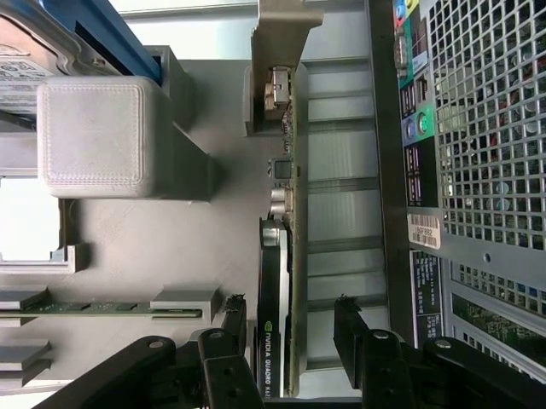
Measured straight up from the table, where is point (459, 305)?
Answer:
0.034 meters
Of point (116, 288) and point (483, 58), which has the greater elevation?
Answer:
point (483, 58)
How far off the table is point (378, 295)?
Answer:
0.000 meters
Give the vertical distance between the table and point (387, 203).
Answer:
0.017 meters
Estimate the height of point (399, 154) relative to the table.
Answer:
0.018 meters
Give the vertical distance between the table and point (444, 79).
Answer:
0.067 meters
